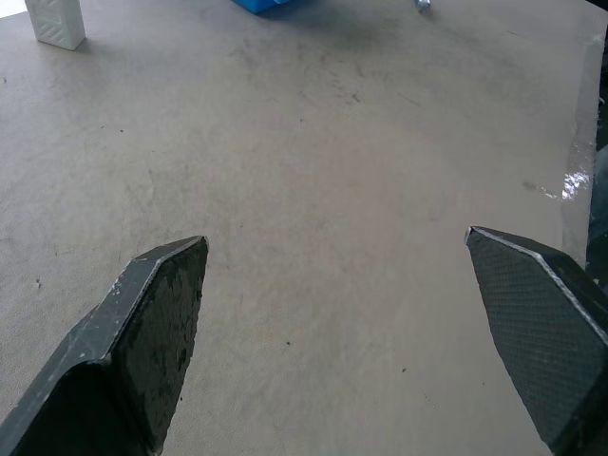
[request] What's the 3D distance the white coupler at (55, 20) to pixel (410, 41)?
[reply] 26.7 centimeters
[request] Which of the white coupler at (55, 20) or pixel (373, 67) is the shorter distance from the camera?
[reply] the white coupler at (55, 20)
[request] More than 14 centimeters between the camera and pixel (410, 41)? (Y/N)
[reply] Y
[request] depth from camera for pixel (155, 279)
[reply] 7.0 centimeters
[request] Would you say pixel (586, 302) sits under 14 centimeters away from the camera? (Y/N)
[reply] Y
